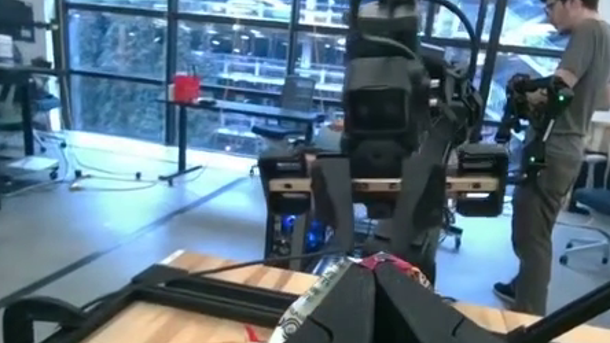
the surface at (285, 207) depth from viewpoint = 0.36 m
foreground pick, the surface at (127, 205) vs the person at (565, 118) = the person at (565, 118)
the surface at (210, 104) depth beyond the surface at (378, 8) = 4.14 m
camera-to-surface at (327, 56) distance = 4.65 m
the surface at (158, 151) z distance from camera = 5.17 m
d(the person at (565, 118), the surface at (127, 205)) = 3.22 m
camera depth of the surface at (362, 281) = 0.09 m
